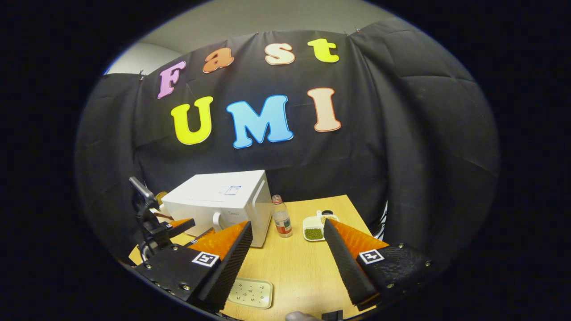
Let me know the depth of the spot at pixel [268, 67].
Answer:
~670mm
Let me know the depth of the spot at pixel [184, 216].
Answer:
~413mm
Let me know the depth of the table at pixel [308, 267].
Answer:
~343mm
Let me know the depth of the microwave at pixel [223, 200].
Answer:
~403mm
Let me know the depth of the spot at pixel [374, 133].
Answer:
~729mm
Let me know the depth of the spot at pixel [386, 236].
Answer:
~683mm
